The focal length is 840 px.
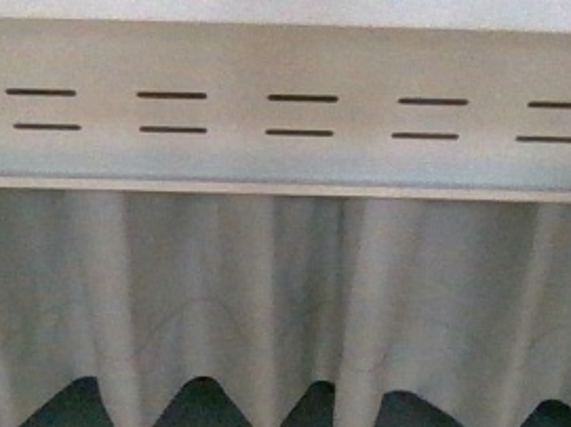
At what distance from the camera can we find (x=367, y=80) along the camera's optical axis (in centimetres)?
58.4

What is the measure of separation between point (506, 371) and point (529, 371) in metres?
0.053

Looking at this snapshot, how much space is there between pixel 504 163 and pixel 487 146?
1.9cm

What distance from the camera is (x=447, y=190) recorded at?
62.4 centimetres

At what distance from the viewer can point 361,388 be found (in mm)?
785

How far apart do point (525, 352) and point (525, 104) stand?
0.886 ft

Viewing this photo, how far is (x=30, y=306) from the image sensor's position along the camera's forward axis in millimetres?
771

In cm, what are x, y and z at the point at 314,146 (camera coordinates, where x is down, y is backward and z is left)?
(-4.9, -61.3, -2.1)

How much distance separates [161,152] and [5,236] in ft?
0.639

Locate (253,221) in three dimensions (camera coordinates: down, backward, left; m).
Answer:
(0.007, -0.711, 0.027)

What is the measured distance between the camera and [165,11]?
391mm

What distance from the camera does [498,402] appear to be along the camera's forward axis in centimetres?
80.0

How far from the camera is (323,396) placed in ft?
2.760

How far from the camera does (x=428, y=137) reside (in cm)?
61.1

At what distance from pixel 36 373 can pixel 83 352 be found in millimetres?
49

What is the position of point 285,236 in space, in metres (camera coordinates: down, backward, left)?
(0.020, -0.732, 0.001)

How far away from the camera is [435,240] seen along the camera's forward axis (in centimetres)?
75.9

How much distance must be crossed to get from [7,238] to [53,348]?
0.490ft
